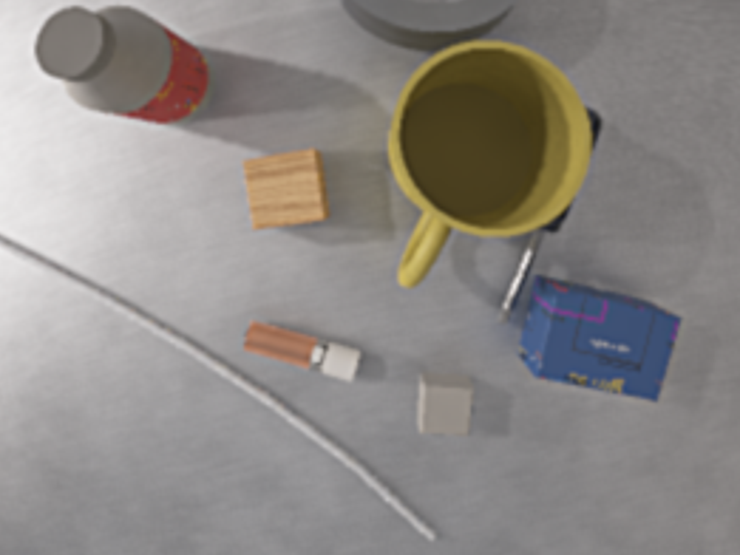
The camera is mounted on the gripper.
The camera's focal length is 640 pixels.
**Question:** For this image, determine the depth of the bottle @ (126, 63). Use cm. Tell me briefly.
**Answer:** 25 centimetres from the camera.

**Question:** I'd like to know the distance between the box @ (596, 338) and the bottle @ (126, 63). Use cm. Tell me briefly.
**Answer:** Around 26 centimetres.

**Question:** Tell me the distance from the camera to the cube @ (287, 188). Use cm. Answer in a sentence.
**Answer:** That's 33 centimetres.

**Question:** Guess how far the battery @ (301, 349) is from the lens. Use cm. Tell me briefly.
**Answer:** 36 centimetres or so.

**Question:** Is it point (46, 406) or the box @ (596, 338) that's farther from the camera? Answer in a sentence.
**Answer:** The more distant is point (46, 406).

